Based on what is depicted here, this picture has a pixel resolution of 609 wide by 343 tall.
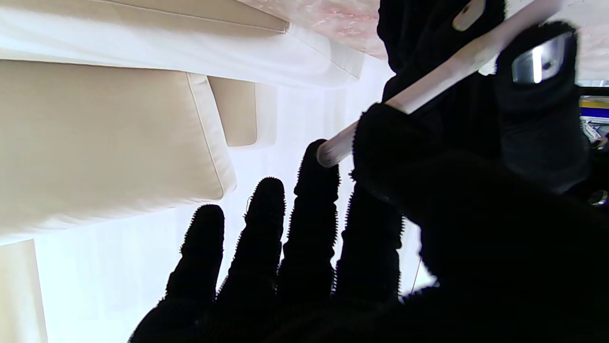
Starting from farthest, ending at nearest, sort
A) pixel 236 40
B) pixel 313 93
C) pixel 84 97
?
pixel 313 93 > pixel 236 40 > pixel 84 97

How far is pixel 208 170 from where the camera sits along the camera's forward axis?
0.456 m

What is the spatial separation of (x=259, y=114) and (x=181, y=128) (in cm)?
15.1

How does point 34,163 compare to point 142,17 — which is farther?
point 142,17

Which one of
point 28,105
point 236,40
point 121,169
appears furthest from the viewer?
point 236,40

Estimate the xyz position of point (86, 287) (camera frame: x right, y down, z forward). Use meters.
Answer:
(-0.291, 0.162, 0.357)

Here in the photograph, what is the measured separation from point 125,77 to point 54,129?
0.354ft

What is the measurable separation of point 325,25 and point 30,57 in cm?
44.5

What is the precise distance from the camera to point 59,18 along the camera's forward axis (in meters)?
0.304

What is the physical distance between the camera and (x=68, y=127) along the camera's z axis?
12.79 inches

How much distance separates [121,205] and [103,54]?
0.672 feet

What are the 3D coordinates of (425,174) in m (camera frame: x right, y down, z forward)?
(0.033, 0.001, 0.065)

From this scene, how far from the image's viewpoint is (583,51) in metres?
0.430

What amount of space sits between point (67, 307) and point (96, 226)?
11.3 cm

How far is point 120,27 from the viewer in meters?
0.344

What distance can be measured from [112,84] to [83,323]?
13.20 inches

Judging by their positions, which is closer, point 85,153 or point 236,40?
point 85,153

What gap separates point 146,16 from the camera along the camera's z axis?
0.361 meters

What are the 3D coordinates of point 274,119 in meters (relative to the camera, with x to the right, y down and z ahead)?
(-0.043, -0.104, 0.536)

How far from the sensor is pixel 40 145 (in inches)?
12.17

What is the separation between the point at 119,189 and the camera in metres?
0.369

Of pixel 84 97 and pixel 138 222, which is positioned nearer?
pixel 84 97

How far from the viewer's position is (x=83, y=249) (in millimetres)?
350
